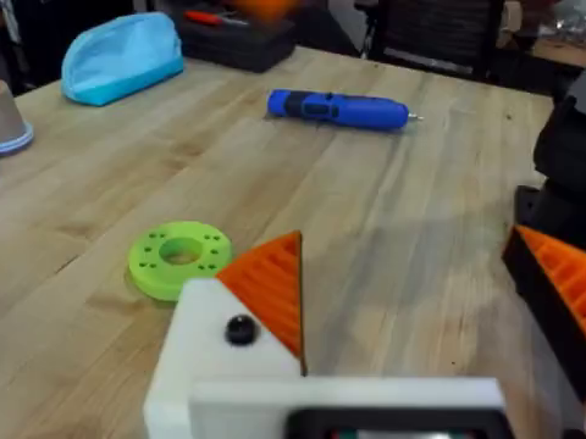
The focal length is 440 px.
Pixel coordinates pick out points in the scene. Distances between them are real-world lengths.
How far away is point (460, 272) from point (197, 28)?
638mm

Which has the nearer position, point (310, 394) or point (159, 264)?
point (310, 394)

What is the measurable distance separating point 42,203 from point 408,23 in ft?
5.37

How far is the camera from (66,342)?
12.96 inches

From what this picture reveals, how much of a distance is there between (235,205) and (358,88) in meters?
0.42

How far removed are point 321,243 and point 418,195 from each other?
157 millimetres

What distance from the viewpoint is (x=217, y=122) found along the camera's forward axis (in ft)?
2.10

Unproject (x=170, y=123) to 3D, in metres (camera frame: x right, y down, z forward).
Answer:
(-0.171, -0.134, 0.625)

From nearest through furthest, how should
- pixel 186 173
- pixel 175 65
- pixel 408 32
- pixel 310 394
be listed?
pixel 310 394 → pixel 186 173 → pixel 175 65 → pixel 408 32

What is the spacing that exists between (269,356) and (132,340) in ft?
0.79

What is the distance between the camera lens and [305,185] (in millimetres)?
527

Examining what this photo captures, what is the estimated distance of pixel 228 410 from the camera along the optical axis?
4.33 inches

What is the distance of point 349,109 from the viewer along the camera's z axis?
63.4 cm

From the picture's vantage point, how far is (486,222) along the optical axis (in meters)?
0.49

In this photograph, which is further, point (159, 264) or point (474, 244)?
point (474, 244)

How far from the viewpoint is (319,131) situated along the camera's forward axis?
64.6cm

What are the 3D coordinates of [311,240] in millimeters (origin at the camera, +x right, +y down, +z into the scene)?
(19, 21, 445)

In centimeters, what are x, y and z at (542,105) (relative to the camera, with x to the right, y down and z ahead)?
(45.3, -20.7, 80.3)

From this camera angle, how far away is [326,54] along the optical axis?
93.5 centimetres

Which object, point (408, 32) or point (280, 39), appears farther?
point (408, 32)

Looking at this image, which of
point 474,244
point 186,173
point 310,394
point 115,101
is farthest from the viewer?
point 115,101

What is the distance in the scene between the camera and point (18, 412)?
0.28 metres

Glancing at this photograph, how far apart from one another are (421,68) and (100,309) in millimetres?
1720
